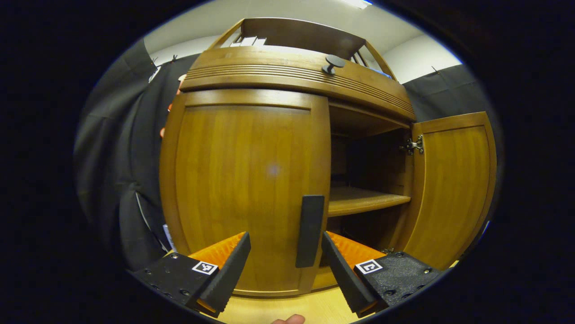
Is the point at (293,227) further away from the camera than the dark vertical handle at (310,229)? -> yep
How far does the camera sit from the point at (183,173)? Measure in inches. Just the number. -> 7.3
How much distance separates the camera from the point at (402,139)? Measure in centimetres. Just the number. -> 30.7
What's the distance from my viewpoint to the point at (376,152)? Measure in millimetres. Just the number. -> 435
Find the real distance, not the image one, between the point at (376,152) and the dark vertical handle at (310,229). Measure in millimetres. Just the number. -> 407
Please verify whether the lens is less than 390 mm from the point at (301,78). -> yep
